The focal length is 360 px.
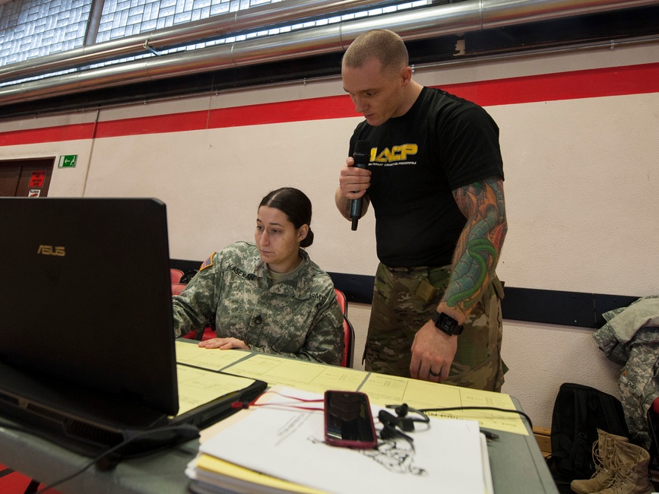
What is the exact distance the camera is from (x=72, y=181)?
378cm

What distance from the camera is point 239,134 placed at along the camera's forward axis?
3.07 metres

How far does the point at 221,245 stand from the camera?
3001 millimetres

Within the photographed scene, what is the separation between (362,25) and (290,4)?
1.91 feet

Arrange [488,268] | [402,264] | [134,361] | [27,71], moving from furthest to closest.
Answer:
[27,71] → [402,264] → [488,268] → [134,361]

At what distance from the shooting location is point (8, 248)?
0.54m

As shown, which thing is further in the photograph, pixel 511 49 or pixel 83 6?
pixel 83 6

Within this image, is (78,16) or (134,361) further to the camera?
(78,16)

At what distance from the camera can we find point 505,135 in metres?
2.31

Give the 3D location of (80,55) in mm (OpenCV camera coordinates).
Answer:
(-2354, -1811, 3361)

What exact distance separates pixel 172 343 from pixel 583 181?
96.2 inches

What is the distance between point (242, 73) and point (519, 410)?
10.5ft

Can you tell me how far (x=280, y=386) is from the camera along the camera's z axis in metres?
0.66

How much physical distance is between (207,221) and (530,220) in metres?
2.46

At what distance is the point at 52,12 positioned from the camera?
14.4 feet

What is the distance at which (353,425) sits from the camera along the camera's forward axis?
0.48 metres

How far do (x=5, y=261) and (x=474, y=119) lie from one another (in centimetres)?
108

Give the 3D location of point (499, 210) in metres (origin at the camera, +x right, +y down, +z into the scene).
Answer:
(0.44, -0.09, 0.92)

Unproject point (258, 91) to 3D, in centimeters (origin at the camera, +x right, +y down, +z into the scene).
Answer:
(-61, -133, 305)

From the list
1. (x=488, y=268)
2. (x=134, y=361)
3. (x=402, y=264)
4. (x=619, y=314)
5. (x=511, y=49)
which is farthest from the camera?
(x=511, y=49)

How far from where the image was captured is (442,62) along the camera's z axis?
246 cm

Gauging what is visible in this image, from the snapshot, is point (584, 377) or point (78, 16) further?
point (78, 16)

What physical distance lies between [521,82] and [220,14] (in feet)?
8.32
